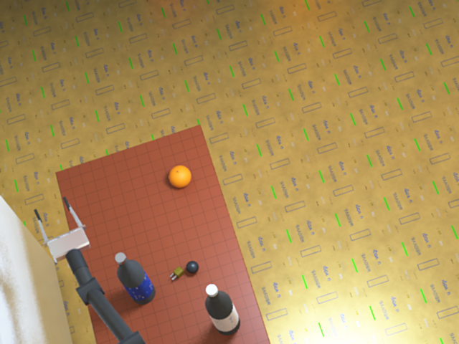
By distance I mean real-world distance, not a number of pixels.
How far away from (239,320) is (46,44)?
6.162 ft

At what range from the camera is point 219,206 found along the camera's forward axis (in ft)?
11.321

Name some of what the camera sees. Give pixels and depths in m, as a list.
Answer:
- bottle (135, 279): 3.175 m

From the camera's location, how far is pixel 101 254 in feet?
11.289

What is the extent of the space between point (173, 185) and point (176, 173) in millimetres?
43

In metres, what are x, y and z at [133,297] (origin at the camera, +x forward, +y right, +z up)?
(3.299, -0.290, -0.382)

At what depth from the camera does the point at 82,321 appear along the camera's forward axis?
4.062m

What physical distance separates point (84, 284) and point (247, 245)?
1.148 meters

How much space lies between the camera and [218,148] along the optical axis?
429.5cm

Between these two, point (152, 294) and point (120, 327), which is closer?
point (120, 327)

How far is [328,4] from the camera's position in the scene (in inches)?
177.68

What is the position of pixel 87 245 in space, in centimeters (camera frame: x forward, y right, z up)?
(313.6, -41.0, -21.2)

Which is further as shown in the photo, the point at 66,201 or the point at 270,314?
the point at 270,314

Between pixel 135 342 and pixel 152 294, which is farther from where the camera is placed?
pixel 152 294

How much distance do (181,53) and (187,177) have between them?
3.863 ft

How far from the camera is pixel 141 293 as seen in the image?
3.264 m

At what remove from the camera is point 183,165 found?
11.595ft

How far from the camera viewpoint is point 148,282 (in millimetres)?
3270
